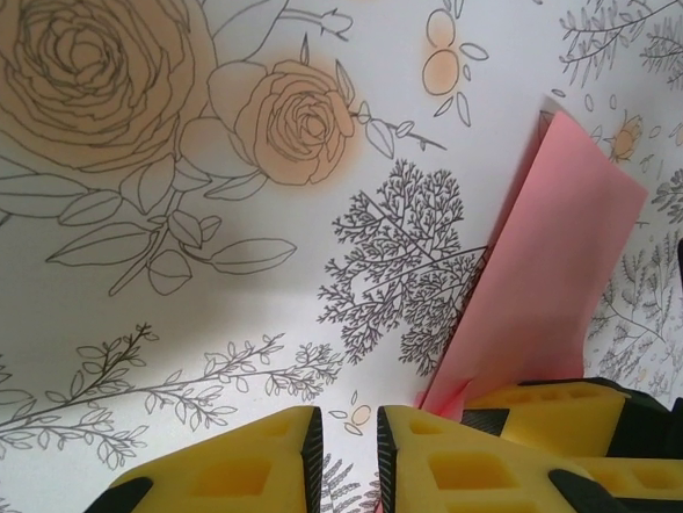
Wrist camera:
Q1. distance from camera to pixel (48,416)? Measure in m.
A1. The camera is 0.090 m from pixel (48,416).

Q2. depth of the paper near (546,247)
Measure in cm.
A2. About 16.8 cm.

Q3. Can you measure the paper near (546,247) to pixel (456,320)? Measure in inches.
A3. Roughly 1.9 in.

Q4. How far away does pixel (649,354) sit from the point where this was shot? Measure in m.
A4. 0.268 m, roughly.

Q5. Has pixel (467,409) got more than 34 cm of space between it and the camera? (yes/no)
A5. no

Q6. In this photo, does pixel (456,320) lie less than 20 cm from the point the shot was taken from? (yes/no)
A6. yes

